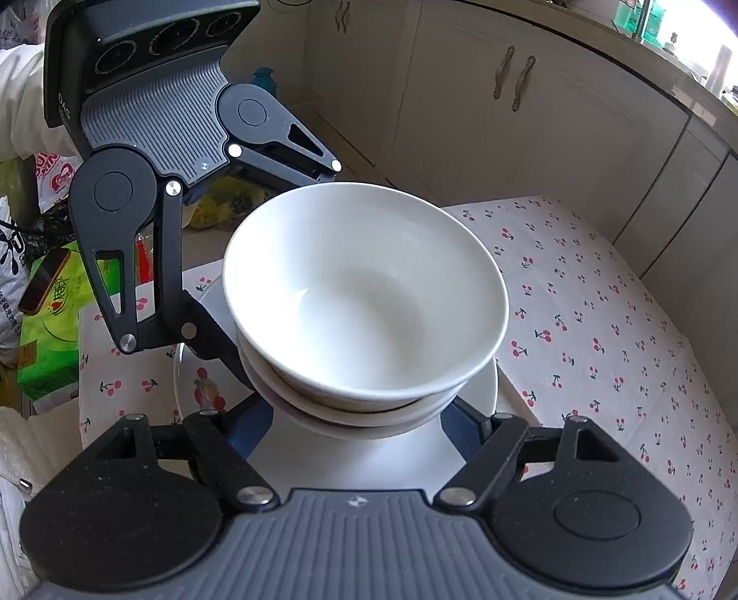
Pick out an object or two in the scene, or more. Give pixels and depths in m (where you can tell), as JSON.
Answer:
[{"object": "white plate", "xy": [471, 397]}, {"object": "green box", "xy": [46, 323]}, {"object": "table", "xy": [599, 323], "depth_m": 0.285}]

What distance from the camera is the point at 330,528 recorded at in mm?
47

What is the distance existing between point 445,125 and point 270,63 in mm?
1023

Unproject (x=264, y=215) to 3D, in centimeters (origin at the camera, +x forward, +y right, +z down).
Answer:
(11.9, -3.4, -3.7)

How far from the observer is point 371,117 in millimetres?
1094

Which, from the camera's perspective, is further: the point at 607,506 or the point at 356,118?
the point at 356,118

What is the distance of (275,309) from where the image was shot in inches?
5.09

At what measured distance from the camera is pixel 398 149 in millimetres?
1043

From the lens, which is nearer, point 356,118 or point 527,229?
point 527,229

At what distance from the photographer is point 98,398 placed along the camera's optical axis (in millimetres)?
189

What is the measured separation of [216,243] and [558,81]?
1.05 metres

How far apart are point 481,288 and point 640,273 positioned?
0.61 m

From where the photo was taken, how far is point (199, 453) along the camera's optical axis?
2.82 inches

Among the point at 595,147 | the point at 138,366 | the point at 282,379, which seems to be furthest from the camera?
the point at 595,147

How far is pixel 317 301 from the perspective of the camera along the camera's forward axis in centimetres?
14.2

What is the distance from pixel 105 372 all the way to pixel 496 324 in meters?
0.25

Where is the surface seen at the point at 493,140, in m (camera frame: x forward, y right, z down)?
(0.697, 0.323, -0.421)

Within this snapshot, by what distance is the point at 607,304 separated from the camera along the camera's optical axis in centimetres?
30.3
